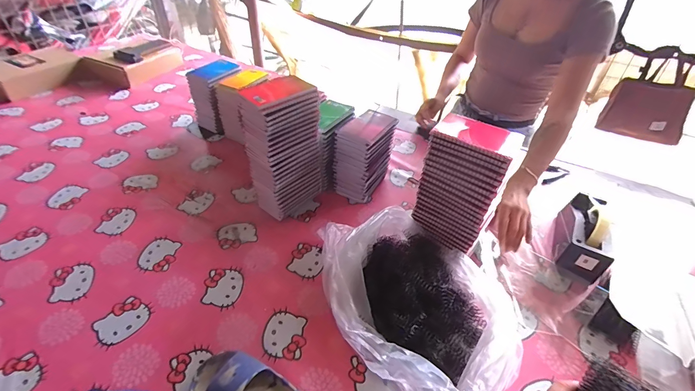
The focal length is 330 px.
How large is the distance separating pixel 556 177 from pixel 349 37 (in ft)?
4.166

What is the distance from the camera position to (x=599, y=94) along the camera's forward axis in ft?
4.444

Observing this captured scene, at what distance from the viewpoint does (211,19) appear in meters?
1.900

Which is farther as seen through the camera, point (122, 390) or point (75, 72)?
point (75, 72)

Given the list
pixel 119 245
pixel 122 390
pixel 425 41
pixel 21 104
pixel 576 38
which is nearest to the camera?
pixel 122 390

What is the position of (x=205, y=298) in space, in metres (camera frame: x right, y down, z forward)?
(-0.258, 0.187, 0.603)

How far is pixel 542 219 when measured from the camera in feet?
2.685

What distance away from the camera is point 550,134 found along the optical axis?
75.9 cm

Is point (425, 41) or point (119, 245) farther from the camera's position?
point (425, 41)

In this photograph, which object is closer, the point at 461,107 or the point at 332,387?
the point at 332,387

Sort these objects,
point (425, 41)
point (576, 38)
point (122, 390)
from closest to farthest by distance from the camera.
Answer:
point (122, 390)
point (576, 38)
point (425, 41)

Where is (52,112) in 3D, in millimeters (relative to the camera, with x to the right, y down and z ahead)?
(-1018, -287, 1146)

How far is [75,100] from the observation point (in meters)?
1.122

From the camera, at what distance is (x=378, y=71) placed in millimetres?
1766

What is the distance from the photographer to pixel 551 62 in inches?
37.79

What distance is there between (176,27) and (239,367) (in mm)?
1855

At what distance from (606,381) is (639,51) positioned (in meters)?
1.450

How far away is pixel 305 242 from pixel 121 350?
0.360 meters

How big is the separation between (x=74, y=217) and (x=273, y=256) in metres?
0.464

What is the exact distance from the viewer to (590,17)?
0.844 metres

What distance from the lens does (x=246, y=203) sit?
0.803 metres

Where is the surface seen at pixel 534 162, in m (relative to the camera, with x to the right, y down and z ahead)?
(0.436, -0.078, 0.773)

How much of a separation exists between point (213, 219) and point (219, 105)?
0.376 m
